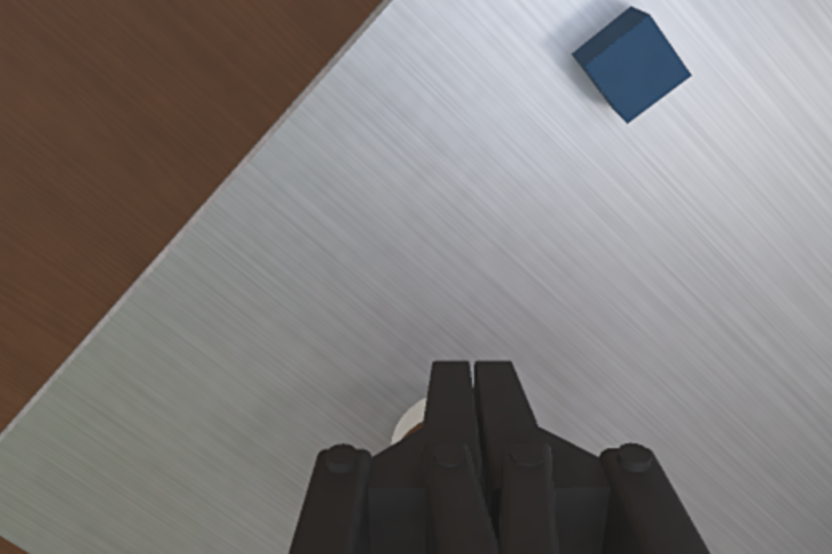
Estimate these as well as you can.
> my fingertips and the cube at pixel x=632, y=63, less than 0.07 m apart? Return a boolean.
False
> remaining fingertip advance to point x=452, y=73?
Around 0.145 m.
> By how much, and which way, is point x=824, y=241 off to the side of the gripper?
Right by 0.142 m.
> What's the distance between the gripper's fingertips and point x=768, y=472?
Around 0.243 m.
